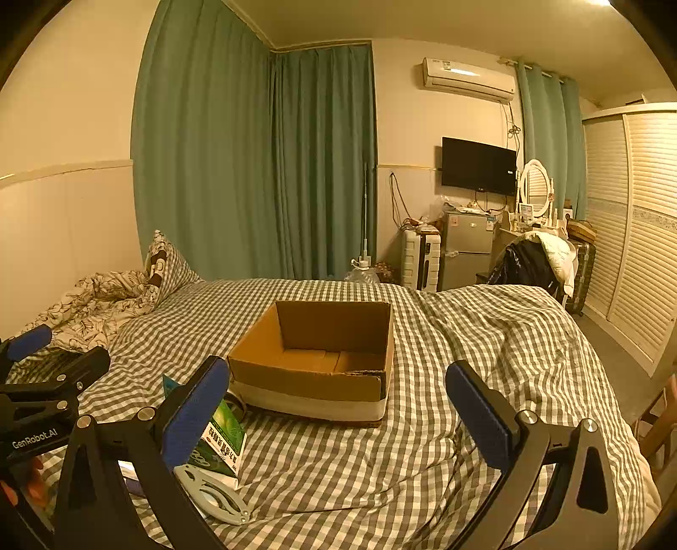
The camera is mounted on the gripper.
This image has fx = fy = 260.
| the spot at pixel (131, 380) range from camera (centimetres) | 33.8 |
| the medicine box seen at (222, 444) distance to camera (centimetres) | 25.3 |
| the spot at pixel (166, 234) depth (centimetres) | 102.0 |
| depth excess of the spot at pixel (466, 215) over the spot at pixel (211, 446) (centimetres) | 153.2 |
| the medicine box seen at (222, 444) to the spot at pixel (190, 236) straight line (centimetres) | 122.3 |
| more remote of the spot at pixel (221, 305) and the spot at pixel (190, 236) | spot at pixel (190, 236) |
